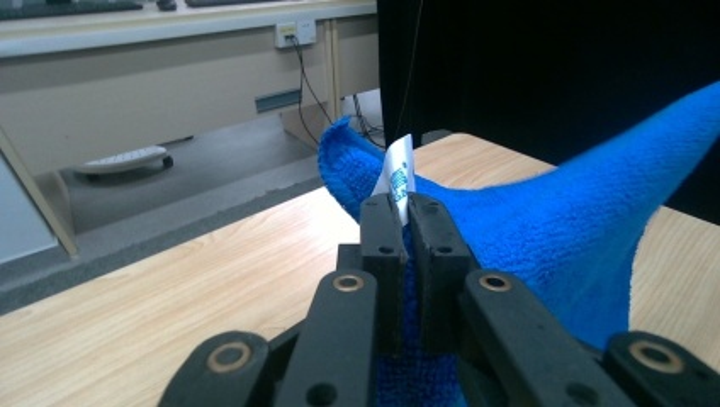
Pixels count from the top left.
Operator: How long would a straight line from the small white label near x=398, y=173 to pixel x=289, y=105 be?
Robot: Roughly 158 cm.
Operator: The small white label near x=398, y=173 is how far from the camera?
Robot: Looks like 13 cm.
Operator: Less than 80 cm from the camera: is that where pixel x=247, y=50 is?
Robot: no
Operator: Judging from the image, how far is pixel x=162, y=221 from pixel x=33, y=55?
Robot: I get 66 cm.
